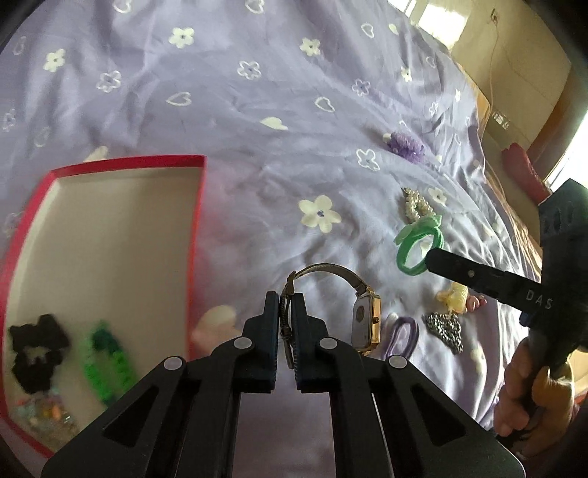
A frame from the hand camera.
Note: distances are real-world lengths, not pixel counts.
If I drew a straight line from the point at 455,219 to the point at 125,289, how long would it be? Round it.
43cm
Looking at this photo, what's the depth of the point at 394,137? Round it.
35cm
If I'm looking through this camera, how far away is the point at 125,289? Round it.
14cm
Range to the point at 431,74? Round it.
39cm
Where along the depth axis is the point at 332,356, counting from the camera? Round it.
7cm
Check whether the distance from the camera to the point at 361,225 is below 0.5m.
Yes
